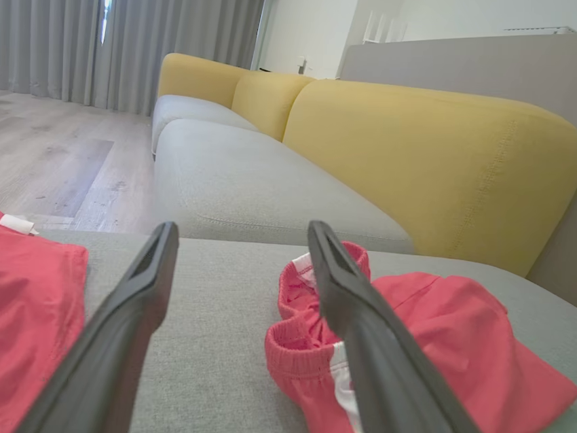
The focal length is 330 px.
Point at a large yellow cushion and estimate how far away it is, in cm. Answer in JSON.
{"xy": [465, 161], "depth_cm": 71.6}
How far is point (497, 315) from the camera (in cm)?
28.7
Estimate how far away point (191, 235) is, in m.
0.61
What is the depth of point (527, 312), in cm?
42.9
